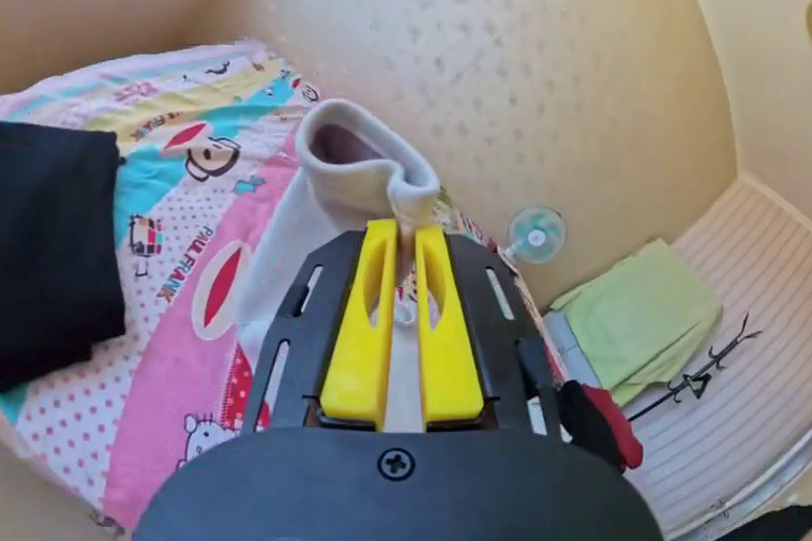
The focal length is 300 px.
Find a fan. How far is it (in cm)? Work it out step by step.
Location: (536, 235)
Edges: (508, 230), (565, 241)
Size in pixels = sqrt((565 - 508)**2 + (241 - 230)**2) = 58 px
Real size ~ 43.7 cm
Depth = focal length * real size / size in pixels = 300 * 43.7 / 58 = 226.0 cm
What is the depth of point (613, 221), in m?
2.466
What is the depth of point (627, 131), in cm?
199.6
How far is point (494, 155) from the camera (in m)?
2.125
